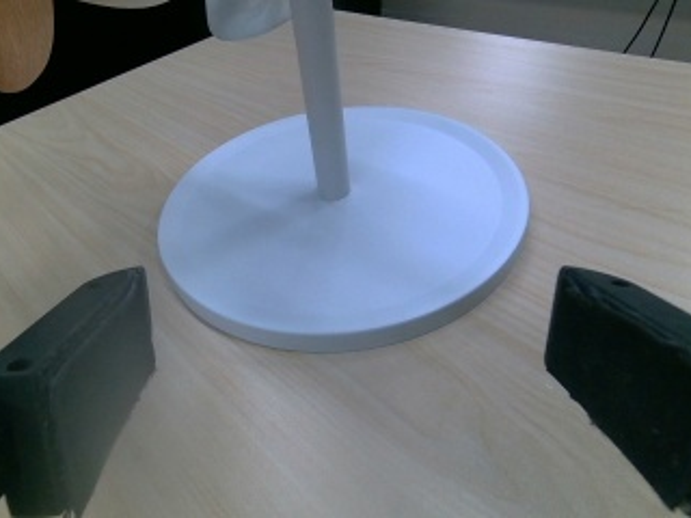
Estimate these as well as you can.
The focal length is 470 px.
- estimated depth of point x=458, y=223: 24.4 cm
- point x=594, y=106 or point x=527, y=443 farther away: point x=594, y=106
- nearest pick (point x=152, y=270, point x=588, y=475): point x=588, y=475
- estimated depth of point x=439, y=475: 16.4 cm
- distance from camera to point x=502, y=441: 17.1 cm
